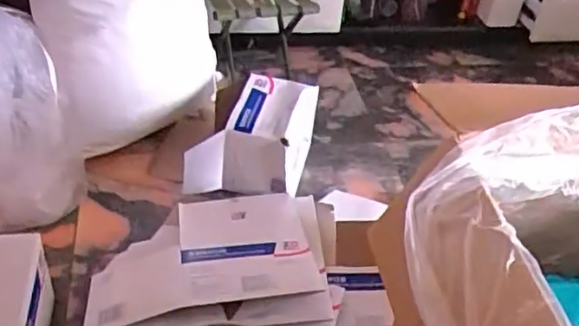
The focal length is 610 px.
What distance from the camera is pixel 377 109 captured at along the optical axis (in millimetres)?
1689

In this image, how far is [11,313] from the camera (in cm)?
96.8

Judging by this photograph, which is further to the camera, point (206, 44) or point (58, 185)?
point (206, 44)

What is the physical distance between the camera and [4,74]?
1.22m

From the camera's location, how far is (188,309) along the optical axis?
3.467ft

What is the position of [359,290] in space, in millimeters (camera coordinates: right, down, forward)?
(135, 247, 1179)

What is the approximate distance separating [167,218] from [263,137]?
268mm

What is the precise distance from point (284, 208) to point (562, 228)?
0.57 m

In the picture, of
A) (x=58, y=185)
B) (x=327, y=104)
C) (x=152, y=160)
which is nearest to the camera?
(x=58, y=185)

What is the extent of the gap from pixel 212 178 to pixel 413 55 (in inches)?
33.27

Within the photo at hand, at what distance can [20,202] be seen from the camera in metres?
1.23

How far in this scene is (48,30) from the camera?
130.8 cm

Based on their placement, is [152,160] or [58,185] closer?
[58,185]

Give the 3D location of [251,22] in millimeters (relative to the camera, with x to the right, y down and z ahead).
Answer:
(-107, -397, 1734)

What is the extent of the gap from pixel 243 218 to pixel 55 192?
39.2cm

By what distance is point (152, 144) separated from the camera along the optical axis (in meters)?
1.45

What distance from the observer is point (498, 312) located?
60.0 cm

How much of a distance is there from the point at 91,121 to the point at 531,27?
1430 millimetres

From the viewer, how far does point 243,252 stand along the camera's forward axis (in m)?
1.15

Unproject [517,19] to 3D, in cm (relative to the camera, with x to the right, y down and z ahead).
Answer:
(75.2, -47.3, 201.4)

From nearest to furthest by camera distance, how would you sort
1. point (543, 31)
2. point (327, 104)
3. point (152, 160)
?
point (152, 160), point (327, 104), point (543, 31)

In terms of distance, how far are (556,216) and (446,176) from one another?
0.922 ft
